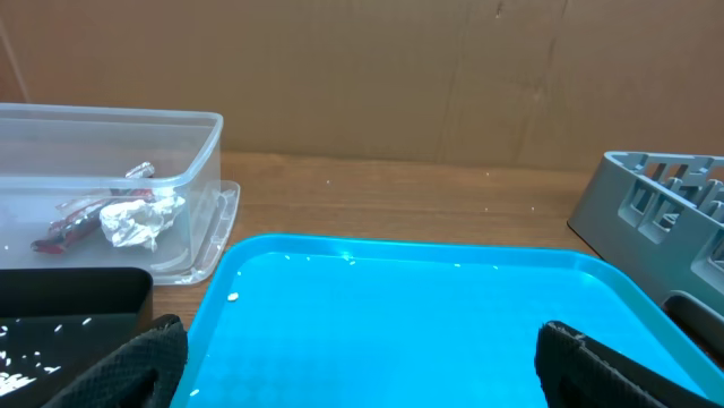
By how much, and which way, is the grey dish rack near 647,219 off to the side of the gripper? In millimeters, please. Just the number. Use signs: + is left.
-301

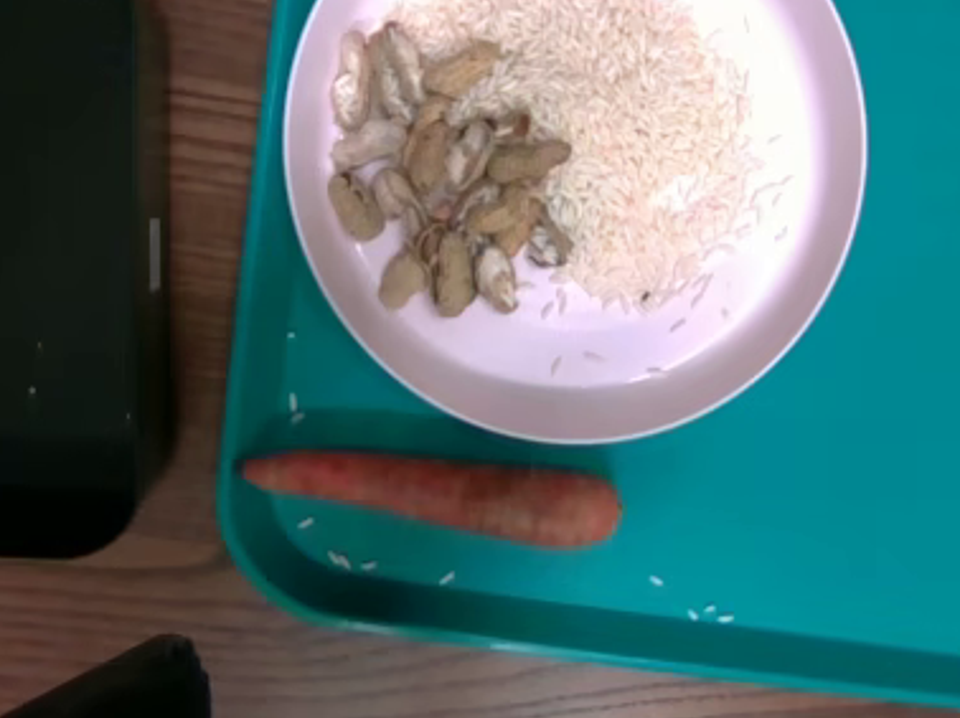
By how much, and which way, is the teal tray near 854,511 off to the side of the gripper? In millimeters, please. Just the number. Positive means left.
-100

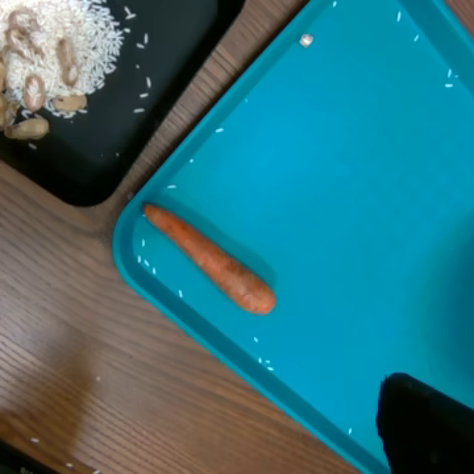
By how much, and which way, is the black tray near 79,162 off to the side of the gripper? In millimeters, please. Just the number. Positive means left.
+71

